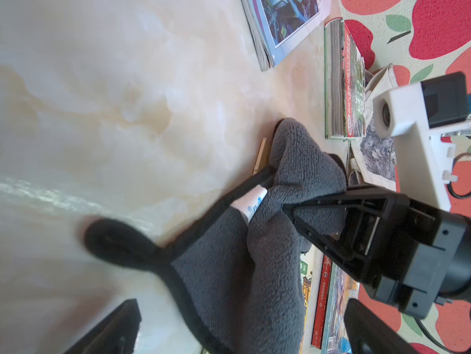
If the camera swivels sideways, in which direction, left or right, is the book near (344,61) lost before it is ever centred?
left
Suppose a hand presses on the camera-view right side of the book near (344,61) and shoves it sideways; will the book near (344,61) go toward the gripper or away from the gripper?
toward the gripper
